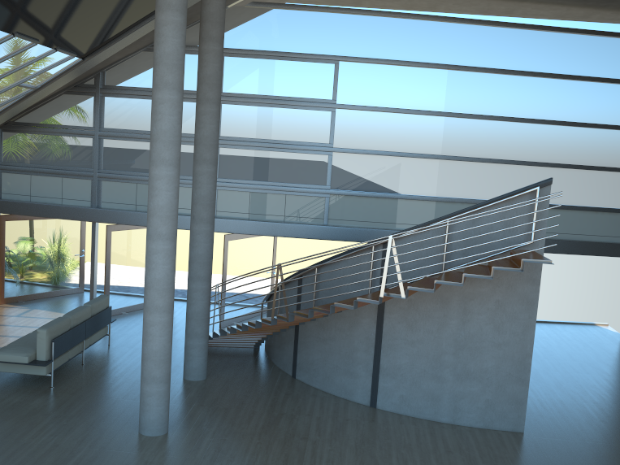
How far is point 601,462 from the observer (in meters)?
9.34

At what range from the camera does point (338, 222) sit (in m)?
15.3

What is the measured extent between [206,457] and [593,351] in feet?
32.0

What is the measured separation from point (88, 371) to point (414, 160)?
7.75m

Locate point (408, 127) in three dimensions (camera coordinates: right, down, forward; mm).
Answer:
(2057, -2199, 15101)

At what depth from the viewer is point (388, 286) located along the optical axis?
34.8 ft

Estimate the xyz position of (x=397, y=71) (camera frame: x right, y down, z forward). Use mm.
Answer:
(1815, -3333, 14956)

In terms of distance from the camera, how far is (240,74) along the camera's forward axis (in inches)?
589

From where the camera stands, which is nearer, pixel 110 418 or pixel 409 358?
pixel 110 418

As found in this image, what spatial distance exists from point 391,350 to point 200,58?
5.27m

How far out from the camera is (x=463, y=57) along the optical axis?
49.5ft

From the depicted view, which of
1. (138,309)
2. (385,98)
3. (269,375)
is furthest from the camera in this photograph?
(138,309)

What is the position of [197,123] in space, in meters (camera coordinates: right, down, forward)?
(-1.74, -1.68, 11.17)

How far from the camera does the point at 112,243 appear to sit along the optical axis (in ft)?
50.0

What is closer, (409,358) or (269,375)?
(409,358)

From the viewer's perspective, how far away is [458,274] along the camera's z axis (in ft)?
31.8

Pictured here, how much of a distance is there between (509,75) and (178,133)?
8801 mm

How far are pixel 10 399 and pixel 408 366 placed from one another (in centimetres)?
571

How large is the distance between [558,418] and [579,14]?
9.10 meters

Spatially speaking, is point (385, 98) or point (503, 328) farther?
point (385, 98)

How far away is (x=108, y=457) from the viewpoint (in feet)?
28.0

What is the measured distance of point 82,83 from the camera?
50.5ft

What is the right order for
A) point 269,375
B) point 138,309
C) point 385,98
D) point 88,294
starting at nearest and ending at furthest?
point 269,375 < point 385,98 < point 138,309 < point 88,294
